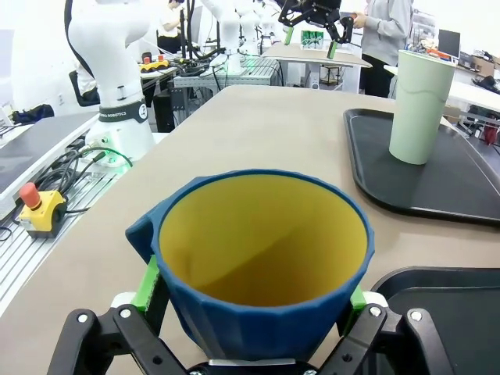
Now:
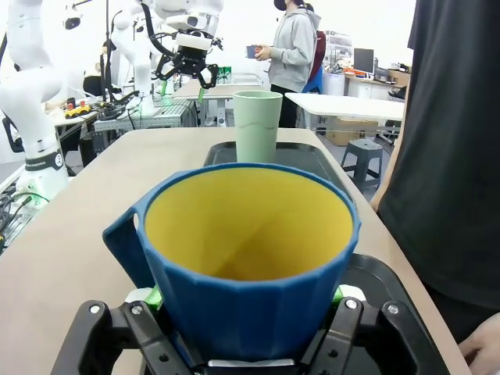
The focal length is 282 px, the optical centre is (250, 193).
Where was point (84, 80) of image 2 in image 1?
[158, 38]
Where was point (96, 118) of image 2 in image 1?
[174, 74]
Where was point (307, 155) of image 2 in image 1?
[447, 138]
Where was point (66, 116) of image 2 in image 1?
[142, 70]
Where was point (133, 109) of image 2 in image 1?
[219, 67]
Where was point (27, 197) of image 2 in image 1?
[100, 152]
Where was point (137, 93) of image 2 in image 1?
[223, 50]
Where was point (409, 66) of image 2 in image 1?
[493, 56]
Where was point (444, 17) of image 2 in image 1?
out of view
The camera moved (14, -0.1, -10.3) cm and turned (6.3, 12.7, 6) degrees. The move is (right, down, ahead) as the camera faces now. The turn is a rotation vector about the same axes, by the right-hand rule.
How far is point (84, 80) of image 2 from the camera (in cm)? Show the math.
Same point in image 1: (158, 38)
Lens distortion: too large to triangulate
Depth by eye ≈ 313.8 cm
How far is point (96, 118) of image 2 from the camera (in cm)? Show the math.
Same point in image 1: (174, 74)
Lens distortion: too large to triangulate
Depth by eye ≈ 167.3 cm
